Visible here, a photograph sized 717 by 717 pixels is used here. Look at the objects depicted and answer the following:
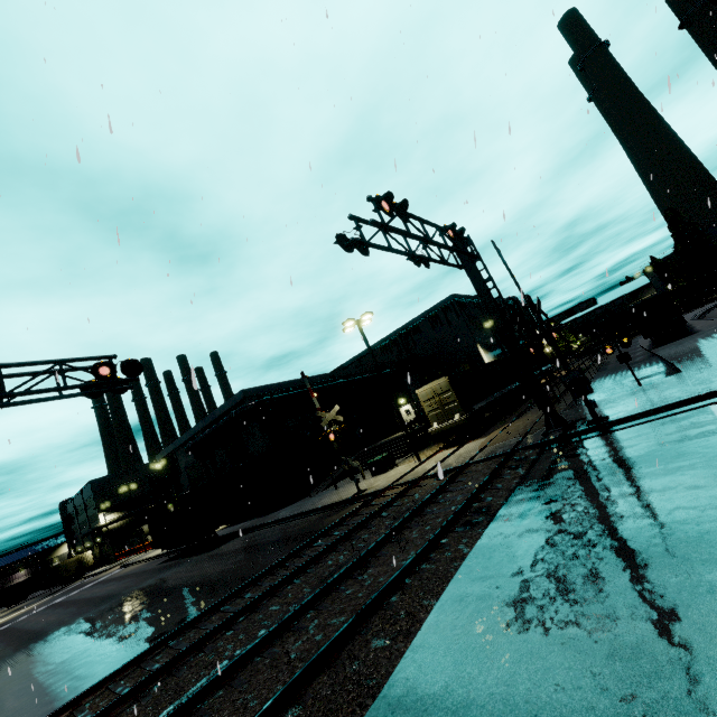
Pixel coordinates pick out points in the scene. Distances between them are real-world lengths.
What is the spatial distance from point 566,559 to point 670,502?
2.16m

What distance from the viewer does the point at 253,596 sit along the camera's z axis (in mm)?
10539

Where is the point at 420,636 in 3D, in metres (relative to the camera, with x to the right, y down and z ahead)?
(0.95, 4.26, 5.48)

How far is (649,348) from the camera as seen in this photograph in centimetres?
2878

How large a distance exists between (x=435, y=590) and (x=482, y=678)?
2422mm

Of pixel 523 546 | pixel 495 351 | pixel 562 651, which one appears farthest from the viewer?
pixel 495 351

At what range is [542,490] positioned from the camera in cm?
929

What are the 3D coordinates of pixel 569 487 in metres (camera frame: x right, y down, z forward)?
(5.11, 3.13, 8.67)

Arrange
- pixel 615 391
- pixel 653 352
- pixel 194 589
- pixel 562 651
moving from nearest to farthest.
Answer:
pixel 562 651 → pixel 194 589 → pixel 615 391 → pixel 653 352

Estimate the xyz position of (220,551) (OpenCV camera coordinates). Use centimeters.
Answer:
(-885, 1236, 2294)

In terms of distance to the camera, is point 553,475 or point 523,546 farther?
point 553,475

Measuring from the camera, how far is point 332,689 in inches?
196

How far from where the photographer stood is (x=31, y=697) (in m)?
10.6

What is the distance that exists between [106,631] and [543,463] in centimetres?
1844

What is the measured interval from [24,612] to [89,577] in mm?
11659

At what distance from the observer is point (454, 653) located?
15.8 ft

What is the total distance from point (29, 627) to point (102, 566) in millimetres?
50122

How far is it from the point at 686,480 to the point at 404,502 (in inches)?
364

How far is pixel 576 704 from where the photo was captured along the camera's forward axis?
3436mm

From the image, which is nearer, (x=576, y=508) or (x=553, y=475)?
(x=576, y=508)

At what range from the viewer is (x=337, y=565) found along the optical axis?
34.2ft

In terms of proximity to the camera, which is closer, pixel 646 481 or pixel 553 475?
pixel 646 481

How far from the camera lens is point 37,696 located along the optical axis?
10.5 m
